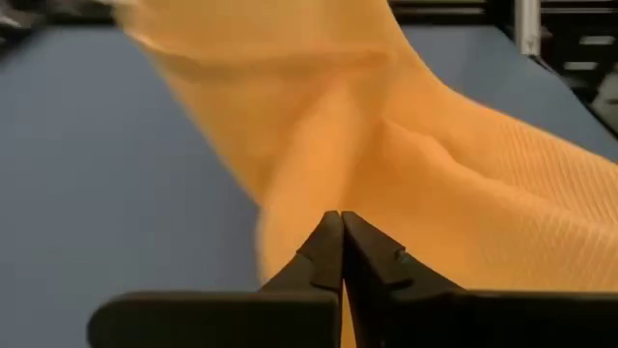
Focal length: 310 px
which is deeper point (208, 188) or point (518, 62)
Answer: point (518, 62)
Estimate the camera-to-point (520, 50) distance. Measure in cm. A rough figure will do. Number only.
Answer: 43
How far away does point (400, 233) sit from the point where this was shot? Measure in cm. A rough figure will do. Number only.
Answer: 19
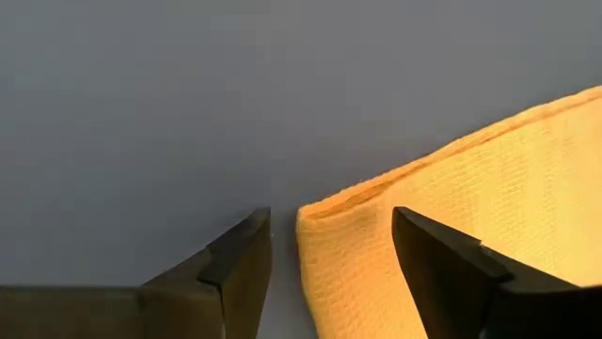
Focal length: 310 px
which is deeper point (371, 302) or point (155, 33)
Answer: point (371, 302)
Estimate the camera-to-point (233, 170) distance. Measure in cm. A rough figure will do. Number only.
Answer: 11
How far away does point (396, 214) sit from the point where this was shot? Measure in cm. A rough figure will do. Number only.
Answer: 11
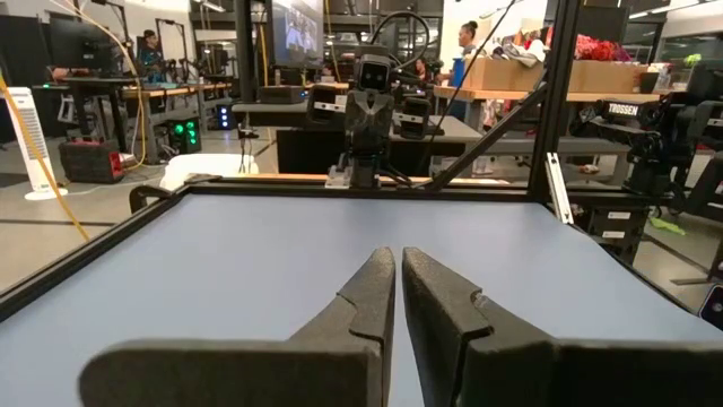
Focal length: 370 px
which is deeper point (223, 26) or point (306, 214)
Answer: point (223, 26)
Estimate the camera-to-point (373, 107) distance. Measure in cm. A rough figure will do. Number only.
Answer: 55
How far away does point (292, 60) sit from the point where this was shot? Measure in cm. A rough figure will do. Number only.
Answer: 114
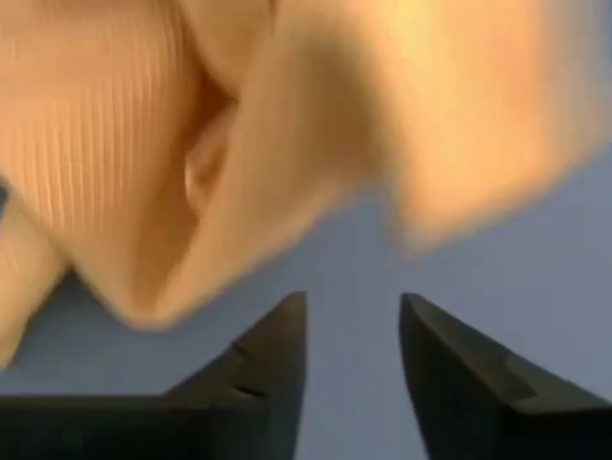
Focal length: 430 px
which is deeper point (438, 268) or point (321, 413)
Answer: point (438, 268)
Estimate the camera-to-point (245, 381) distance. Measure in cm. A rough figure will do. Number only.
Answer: 6
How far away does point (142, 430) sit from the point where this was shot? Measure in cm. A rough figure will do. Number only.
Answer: 3
